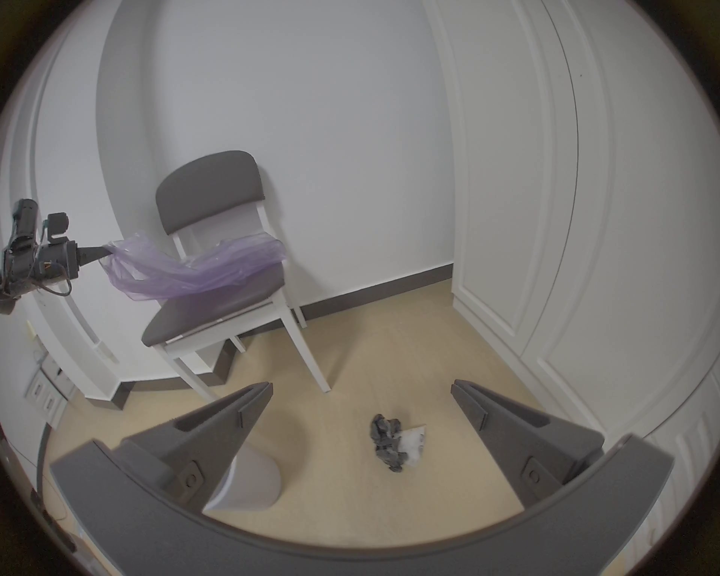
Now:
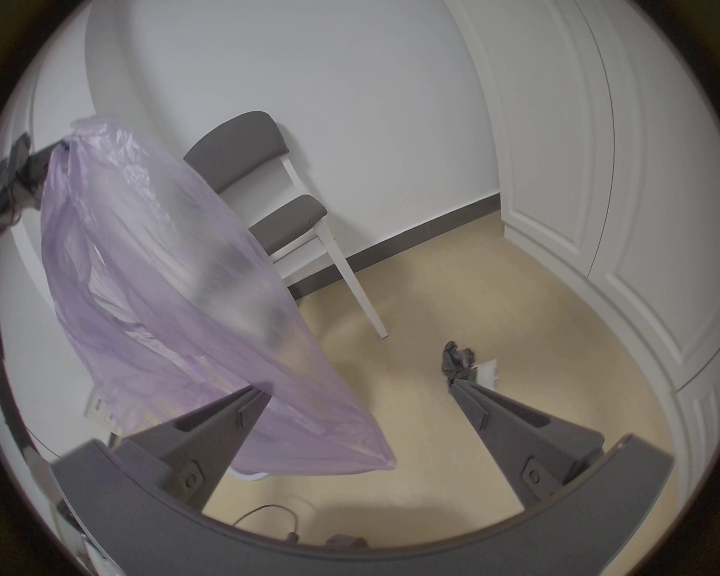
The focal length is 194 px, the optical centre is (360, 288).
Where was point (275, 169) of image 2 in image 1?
[249, 212]
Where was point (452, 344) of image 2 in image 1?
[380, 416]
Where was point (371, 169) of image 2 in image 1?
[339, 229]
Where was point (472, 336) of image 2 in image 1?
[406, 400]
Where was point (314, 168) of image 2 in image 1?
[286, 218]
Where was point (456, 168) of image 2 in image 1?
[418, 238]
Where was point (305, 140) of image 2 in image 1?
[283, 190]
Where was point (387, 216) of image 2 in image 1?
[347, 273]
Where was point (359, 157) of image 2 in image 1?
[330, 216]
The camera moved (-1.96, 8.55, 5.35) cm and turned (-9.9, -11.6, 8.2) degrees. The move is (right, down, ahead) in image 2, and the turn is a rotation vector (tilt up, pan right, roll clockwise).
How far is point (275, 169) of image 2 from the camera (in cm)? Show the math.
In image 1: (249, 212)
Lens distortion: too large to triangulate
Depth ≈ 61.6 cm
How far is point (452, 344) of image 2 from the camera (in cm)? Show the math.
In image 1: (380, 416)
Lens distortion: too large to triangulate
Depth ≈ 32.4 cm
